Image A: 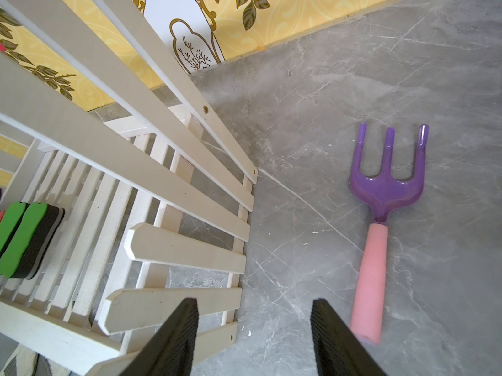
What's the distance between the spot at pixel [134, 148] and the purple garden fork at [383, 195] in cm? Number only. 24.5
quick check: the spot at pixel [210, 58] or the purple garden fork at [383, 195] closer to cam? purple garden fork at [383, 195]
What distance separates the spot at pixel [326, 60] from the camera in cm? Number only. 35.2
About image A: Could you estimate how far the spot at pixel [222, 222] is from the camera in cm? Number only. 21.7
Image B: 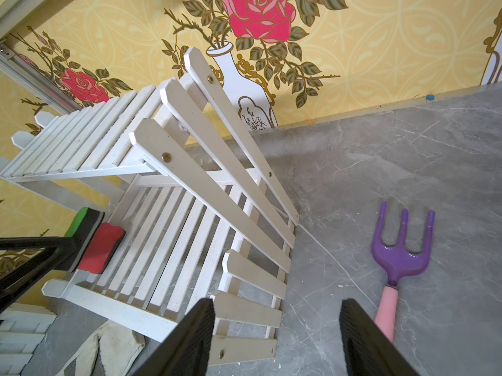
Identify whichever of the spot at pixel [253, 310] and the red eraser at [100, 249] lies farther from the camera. red eraser at [100, 249]
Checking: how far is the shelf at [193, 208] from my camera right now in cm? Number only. 33.4
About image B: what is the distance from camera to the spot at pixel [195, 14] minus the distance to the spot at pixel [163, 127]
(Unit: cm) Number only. 26.9
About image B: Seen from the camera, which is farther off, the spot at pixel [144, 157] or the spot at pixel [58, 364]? spot at pixel [58, 364]
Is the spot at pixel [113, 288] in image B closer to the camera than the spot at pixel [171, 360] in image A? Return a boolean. false
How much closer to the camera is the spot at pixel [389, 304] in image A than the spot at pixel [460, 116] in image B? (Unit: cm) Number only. 13.6
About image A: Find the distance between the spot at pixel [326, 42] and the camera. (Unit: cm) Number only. 36.8
